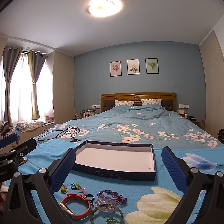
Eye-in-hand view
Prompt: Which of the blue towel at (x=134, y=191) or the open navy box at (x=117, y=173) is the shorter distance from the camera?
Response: The blue towel

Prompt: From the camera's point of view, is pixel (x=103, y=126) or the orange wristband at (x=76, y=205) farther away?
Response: Pixel (x=103, y=126)

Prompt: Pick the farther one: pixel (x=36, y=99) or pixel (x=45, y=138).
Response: Pixel (x=36, y=99)

